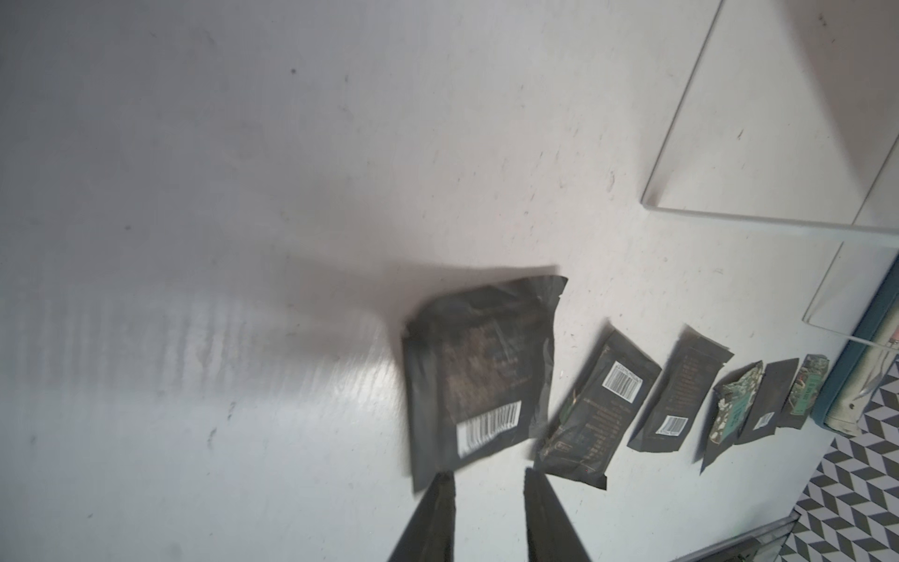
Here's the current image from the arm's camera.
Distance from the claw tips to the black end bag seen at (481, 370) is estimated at 6cm.
